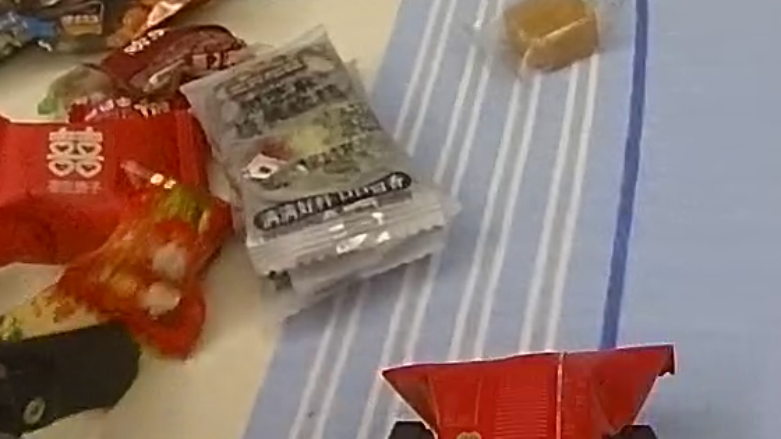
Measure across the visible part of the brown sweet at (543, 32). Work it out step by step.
Actual size ≈ 2.6 cm
Edges: (506, 48), (595, 10)
Size in pixels = √((595 - 506)² + (48 - 10)²) = 97 px
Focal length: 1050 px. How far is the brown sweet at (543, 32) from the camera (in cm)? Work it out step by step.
Depth = focal length · actual size / size in pixels = 1050 · 2.6 / 97 = 28.1 cm
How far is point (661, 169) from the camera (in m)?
0.246
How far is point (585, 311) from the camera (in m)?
0.220
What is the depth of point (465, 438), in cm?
14.1
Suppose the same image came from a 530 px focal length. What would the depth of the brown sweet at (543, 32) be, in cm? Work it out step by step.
Depth = focal length · actual size / size in pixels = 530 · 2.6 / 97 = 14.2 cm
